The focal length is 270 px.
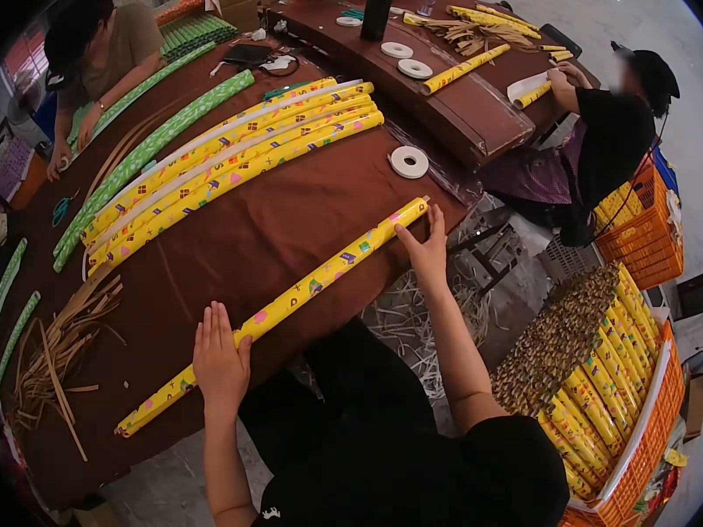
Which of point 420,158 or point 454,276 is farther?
point 454,276

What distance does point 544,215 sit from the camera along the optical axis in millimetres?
722

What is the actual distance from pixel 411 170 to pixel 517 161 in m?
0.55

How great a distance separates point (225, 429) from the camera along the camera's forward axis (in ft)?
0.96

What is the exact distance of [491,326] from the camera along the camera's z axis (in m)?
1.47

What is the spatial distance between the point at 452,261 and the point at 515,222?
19.36 inches

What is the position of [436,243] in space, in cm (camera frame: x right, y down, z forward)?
(13.2, -3.1, 40.4)

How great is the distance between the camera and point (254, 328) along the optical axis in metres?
0.36

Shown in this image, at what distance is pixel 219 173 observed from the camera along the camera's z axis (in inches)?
17.01

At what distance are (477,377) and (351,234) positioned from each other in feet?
1.03

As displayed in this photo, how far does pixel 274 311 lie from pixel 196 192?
26.1 centimetres

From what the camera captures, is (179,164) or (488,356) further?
(488,356)

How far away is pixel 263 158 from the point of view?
44.6cm

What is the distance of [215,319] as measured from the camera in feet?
1.18

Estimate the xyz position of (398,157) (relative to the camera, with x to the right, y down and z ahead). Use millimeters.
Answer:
(89, -206, 492)

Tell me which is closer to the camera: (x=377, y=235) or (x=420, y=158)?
(x=377, y=235)

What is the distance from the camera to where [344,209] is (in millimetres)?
458

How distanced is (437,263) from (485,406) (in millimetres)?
227

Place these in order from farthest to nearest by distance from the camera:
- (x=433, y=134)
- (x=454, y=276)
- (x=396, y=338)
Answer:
(x=454, y=276)
(x=396, y=338)
(x=433, y=134)

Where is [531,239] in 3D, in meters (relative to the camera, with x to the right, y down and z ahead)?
(0.629, -0.086, 0.793)

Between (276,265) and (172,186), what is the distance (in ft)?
0.87

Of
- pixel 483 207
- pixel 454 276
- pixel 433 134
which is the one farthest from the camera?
pixel 483 207

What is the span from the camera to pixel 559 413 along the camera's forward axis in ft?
1.22
